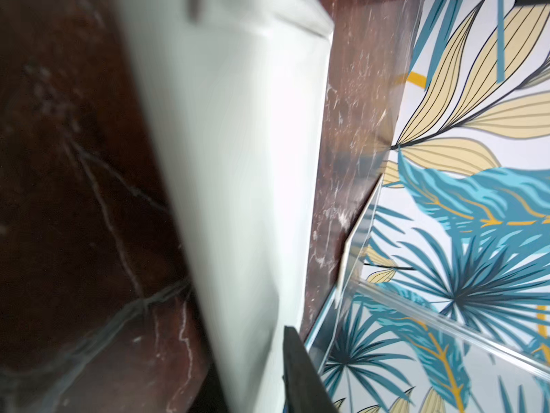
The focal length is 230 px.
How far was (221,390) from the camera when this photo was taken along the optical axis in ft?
0.207

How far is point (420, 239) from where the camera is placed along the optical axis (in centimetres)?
68.9

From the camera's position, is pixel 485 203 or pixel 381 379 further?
pixel 381 379

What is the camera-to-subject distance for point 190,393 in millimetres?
127

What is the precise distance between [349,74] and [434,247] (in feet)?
2.155

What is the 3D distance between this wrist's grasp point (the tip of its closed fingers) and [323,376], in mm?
788

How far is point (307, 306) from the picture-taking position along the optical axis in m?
0.297

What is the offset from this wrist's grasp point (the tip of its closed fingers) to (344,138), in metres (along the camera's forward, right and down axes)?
(0.136, 0.073, -0.112)

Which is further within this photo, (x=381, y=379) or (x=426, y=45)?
(x=381, y=379)

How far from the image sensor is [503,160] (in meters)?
0.488

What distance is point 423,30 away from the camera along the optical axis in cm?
43.4

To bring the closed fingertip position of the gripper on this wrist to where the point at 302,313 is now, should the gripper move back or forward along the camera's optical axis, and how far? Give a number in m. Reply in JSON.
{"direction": "forward", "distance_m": 0.194}

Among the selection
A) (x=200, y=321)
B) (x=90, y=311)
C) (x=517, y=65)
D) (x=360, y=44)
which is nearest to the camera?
(x=90, y=311)

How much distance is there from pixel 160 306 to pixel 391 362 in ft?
2.875

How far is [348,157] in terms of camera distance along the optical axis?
10.37 inches

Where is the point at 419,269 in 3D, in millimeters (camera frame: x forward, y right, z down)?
(754, 449, 185)

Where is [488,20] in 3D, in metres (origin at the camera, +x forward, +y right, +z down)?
(0.391, 0.342, -0.279)

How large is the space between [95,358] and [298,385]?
0.066 metres

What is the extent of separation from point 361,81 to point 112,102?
0.225m

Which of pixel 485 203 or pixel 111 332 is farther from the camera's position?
pixel 485 203

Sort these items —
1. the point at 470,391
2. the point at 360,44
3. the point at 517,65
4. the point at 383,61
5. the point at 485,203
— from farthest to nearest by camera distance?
the point at 470,391, the point at 485,203, the point at 517,65, the point at 383,61, the point at 360,44

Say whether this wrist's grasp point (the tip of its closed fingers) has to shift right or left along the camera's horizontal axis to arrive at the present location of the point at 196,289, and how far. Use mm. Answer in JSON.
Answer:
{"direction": "left", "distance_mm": 31}

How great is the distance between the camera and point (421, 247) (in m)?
0.704

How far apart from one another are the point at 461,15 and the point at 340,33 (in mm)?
407

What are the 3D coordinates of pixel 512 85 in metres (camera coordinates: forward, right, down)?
(0.421, 0.406, -0.195)

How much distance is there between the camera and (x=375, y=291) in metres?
0.893

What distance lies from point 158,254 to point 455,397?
36.97 inches
